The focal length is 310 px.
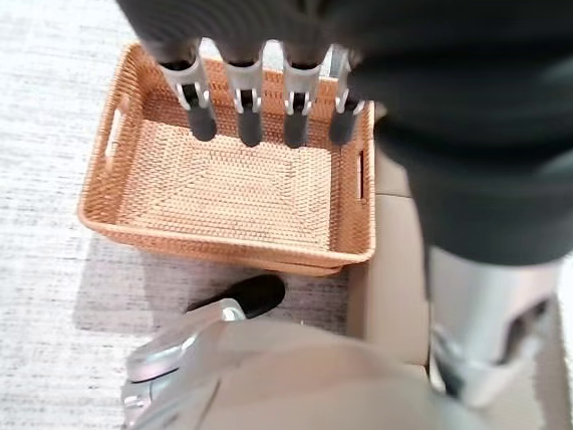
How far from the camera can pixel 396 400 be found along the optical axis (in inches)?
4.29

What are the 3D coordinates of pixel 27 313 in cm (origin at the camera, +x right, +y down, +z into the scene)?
(-44.3, 16.9, 51.5)

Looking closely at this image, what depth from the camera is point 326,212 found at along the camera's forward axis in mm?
588

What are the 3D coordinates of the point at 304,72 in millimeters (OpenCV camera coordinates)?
(8, -59, 136)

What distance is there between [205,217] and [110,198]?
15.3cm

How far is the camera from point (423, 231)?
0.259 ft

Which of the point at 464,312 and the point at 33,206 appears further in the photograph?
the point at 33,206

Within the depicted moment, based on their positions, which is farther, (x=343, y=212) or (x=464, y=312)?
(x=343, y=212)

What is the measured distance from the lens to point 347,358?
0.458ft

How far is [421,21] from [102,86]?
0.742 metres

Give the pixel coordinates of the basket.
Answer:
[226,249]

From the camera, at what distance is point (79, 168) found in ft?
1.949

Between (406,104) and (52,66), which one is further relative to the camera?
(52,66)

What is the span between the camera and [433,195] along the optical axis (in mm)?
71

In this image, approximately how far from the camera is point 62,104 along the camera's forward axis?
2.053 feet

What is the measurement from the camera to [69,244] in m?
0.554

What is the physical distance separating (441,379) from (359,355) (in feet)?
0.179

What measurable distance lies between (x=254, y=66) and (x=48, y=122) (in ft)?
2.181
